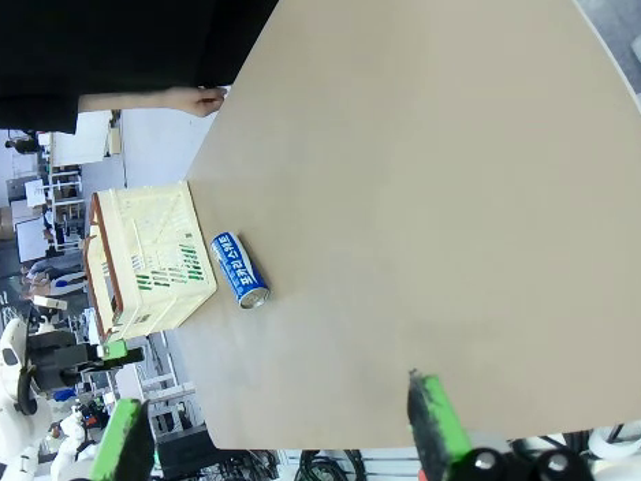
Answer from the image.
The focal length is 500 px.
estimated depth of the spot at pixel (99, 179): 200.3 in
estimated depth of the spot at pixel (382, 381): 22.5 in
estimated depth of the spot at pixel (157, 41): 27.0 in
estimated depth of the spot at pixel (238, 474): 124.4 in
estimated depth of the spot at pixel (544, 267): 14.7 in
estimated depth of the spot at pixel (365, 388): 23.6 in
